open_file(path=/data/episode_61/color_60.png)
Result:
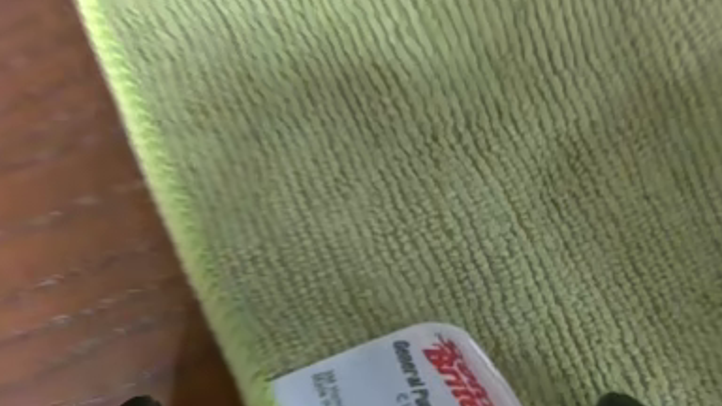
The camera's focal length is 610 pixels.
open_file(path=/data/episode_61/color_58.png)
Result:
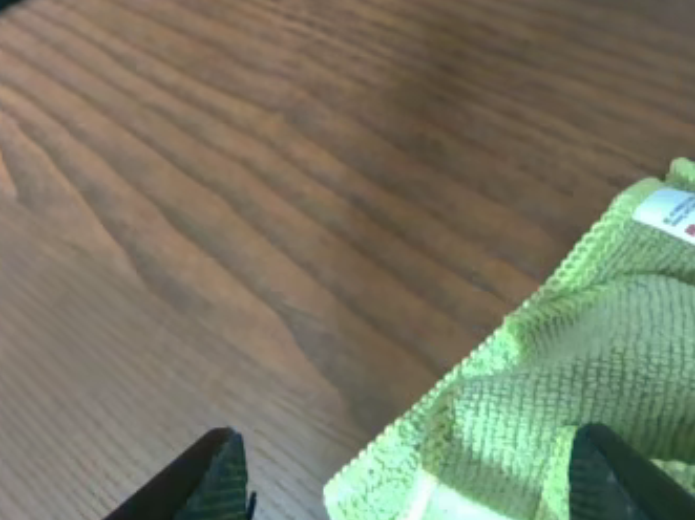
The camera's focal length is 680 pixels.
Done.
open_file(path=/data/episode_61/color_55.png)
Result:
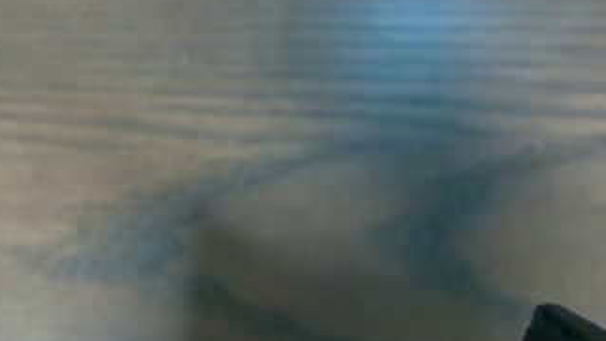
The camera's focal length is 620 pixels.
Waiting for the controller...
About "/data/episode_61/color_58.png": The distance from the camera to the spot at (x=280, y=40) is 23.1 cm.
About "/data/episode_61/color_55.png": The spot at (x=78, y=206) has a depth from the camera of 20.4 cm.
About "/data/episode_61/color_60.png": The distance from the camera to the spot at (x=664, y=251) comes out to 10.2 cm.
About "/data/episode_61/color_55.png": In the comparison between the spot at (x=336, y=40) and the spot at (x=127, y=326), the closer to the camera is the spot at (x=127, y=326).
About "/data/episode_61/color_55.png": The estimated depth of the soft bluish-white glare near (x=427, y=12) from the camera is 22.9 cm.
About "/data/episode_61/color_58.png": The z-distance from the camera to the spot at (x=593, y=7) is 18.7 cm.
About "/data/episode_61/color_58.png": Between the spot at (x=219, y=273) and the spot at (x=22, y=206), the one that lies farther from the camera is the spot at (x=22, y=206).
